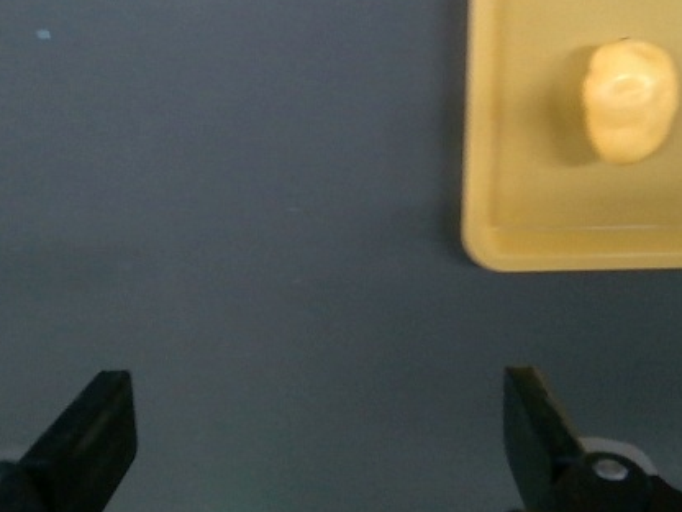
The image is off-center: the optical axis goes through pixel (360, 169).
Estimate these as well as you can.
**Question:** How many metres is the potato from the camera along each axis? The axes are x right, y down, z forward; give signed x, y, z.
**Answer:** (0.192, -0.049, 0.454)

